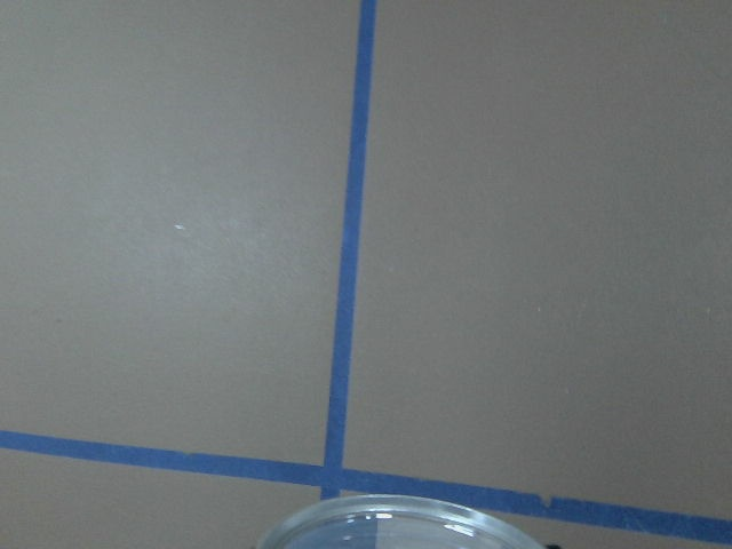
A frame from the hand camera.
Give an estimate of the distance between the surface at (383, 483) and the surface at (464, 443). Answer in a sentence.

The straight-line distance between the surface at (383, 483) and the surface at (464, 443) is 45 millimetres.

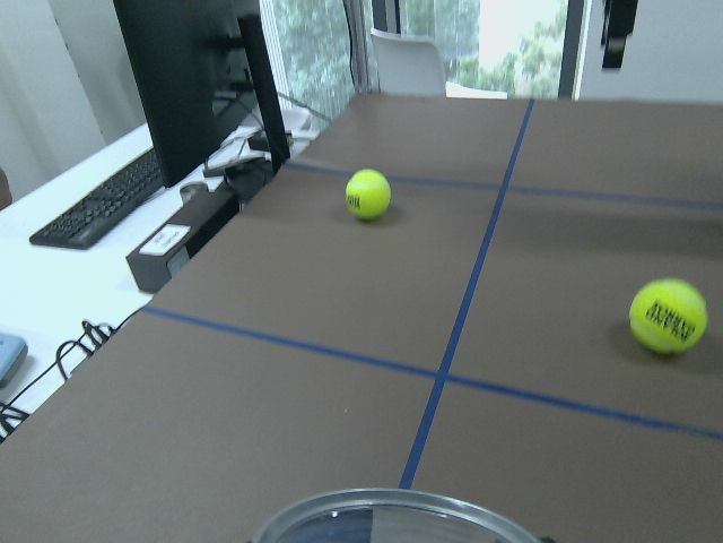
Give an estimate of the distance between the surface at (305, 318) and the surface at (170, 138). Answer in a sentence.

The straight-line distance between the surface at (305, 318) and the surface at (170, 138) is 385 millimetres.

